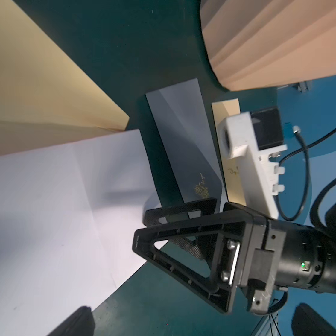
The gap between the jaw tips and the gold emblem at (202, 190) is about 0.17 metres.
